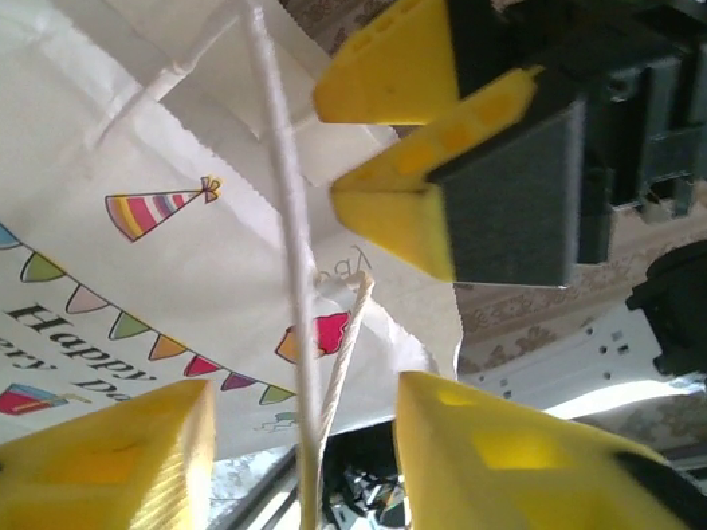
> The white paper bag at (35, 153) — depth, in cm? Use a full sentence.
Seen from the camera, the white paper bag at (35, 153) lies at a depth of 11.9 cm.
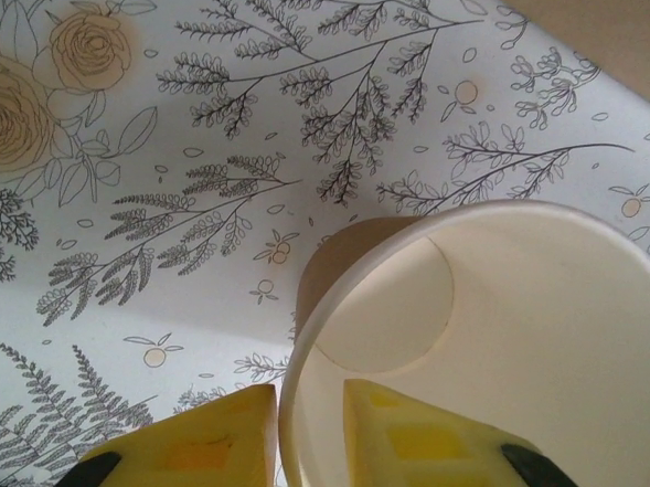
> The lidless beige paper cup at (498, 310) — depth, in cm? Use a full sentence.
Seen from the camera, the lidless beige paper cup at (498, 310) lies at a depth of 14.1 cm.
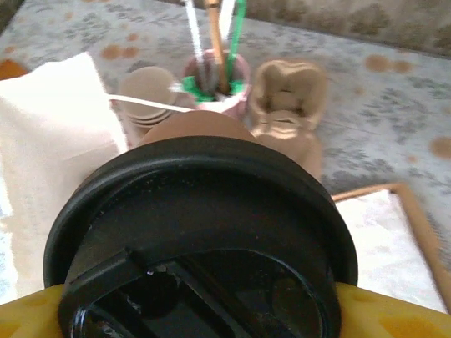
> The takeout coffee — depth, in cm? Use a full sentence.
Seen from the camera, the takeout coffee lies at a depth of 6.4 cm.
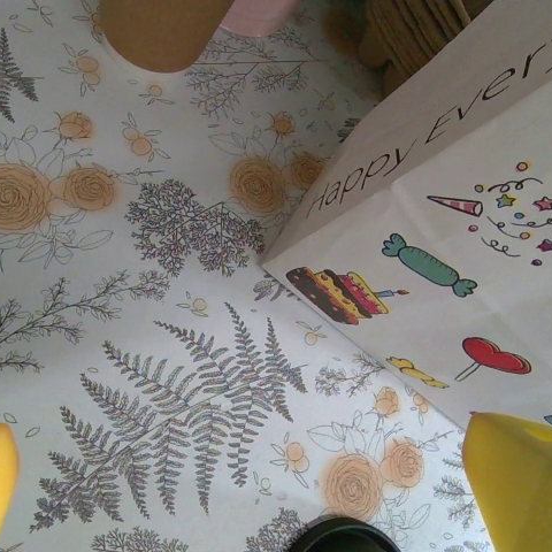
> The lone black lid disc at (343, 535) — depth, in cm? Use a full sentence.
Seen from the camera, the lone black lid disc at (343, 535) lies at a depth of 24.5 cm.
